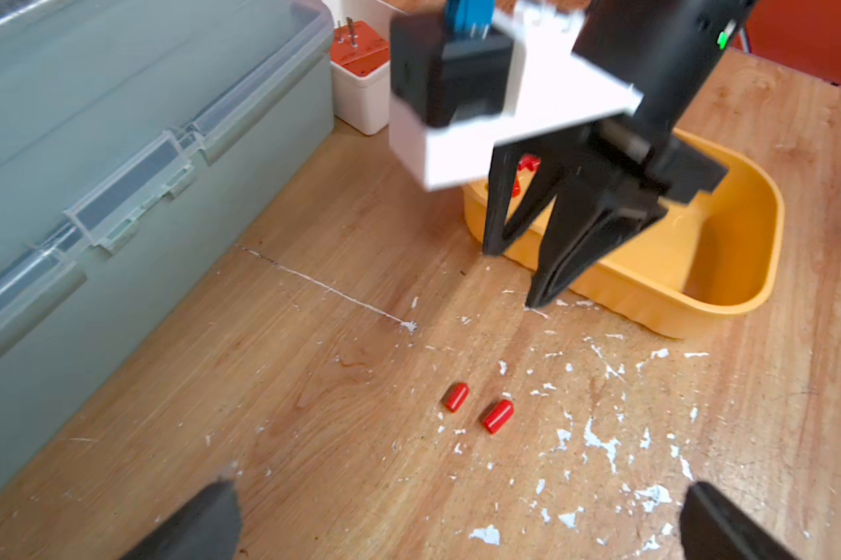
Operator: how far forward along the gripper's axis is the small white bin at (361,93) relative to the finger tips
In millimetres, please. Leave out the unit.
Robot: 365
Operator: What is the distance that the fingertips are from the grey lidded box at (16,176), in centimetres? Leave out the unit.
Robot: 26.6
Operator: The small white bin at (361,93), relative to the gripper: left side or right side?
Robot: left
